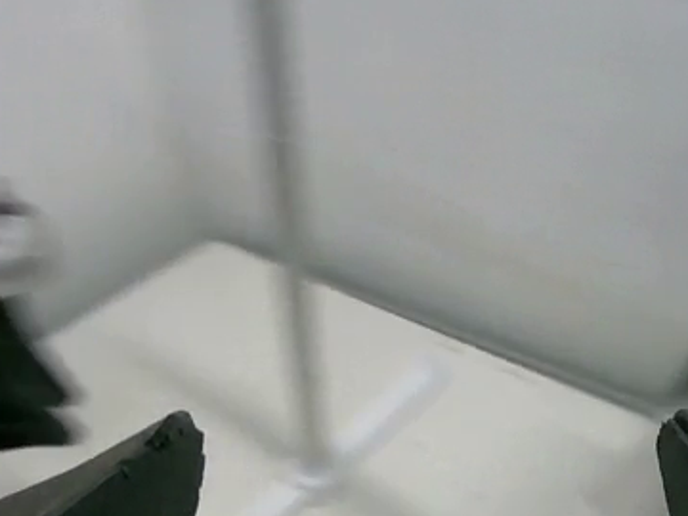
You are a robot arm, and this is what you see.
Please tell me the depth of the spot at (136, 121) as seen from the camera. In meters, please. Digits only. 1.124
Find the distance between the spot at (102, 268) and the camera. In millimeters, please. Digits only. 1139
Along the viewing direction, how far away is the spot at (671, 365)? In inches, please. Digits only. 30.1
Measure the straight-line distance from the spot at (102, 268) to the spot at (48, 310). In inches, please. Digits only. 3.8
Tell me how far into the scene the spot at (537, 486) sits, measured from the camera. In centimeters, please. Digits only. 65.7
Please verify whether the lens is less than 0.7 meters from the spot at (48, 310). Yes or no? no
